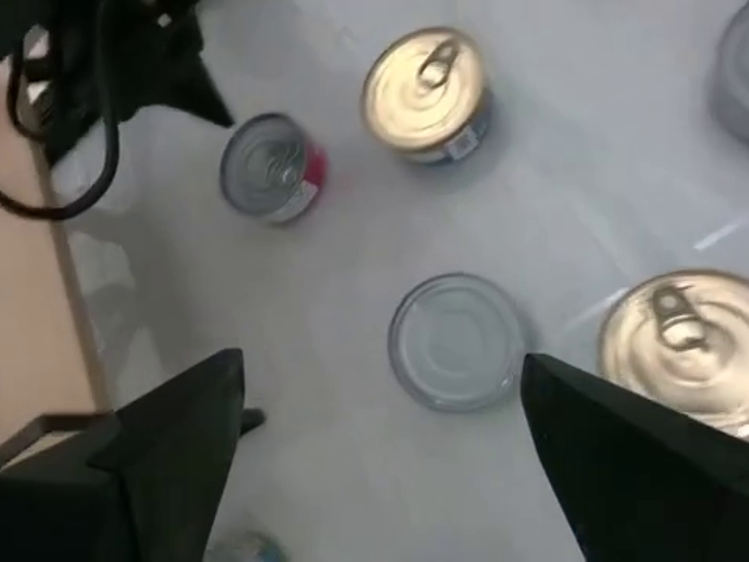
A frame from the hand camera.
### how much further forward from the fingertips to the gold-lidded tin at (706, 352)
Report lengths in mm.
117 mm along the approach axis.

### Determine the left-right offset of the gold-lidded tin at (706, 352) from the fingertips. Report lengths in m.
I'd say 0.163 m right.

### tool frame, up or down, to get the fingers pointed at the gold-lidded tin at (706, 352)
The gripper should go down.

